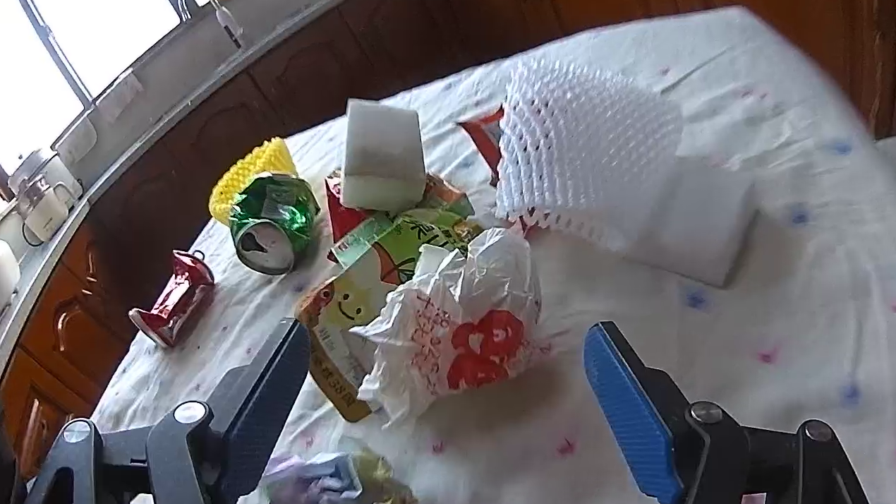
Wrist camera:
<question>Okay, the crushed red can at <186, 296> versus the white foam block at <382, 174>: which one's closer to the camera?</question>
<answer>The white foam block</answer>
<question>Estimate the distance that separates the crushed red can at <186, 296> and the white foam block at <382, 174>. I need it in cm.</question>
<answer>Approximately 24.3 cm</answer>
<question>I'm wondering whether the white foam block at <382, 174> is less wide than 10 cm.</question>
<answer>Yes</answer>
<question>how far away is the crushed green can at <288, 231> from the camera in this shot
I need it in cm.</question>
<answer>Approximately 32.1 cm</answer>
